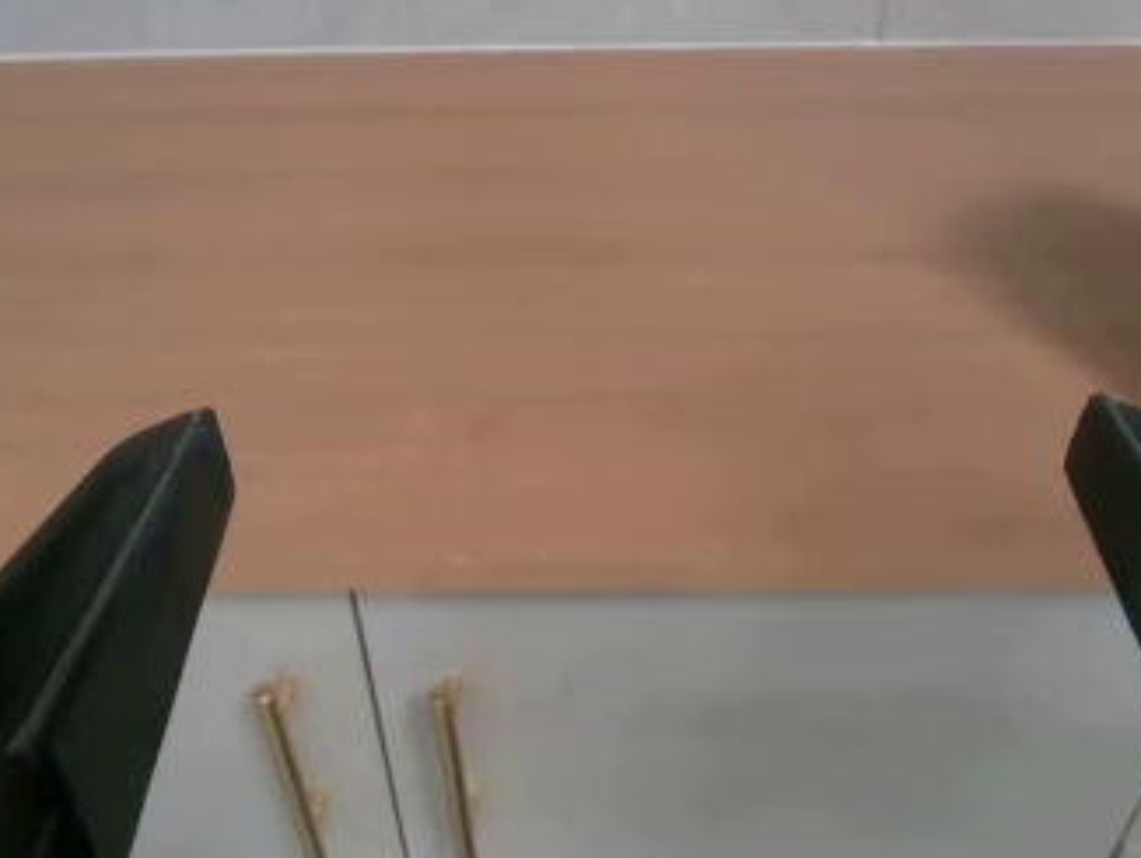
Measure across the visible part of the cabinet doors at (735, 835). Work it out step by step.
Actual size ≈ 39.2 cm
Endpoints: (409, 838), (1116, 832)
Size in the image = √((1116 − 409)² + (838 − 832)²) = 707 px
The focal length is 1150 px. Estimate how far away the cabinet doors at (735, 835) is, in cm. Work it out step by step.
Depth = focal length × actual size / size in the image = 1150 × 39.2 / 707 = 63.8 cm
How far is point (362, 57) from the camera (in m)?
0.936
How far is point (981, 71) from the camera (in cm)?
89.2
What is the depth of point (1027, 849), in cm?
63.9
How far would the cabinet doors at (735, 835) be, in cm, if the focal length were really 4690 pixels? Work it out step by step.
Depth = focal length × actual size / size in the image = 4690 × 39.2 / 707 = 260.0 cm
